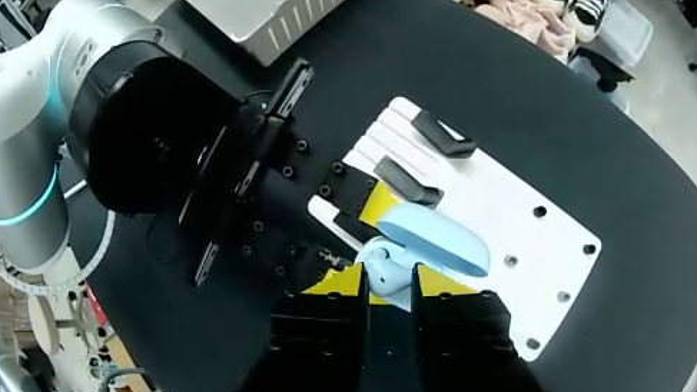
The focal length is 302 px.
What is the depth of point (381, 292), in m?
0.13
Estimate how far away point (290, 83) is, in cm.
14.4
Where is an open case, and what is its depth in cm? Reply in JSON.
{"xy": [411, 248], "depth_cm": 11.4}
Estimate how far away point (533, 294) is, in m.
0.27
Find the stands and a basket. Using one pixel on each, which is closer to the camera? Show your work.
Stands: pixel (438, 136), depth ≈ 29.7 cm
Basket: pixel (301, 9), depth ≈ 33.3 cm
Comparison: 29.7 < 33.3
Closer: stands
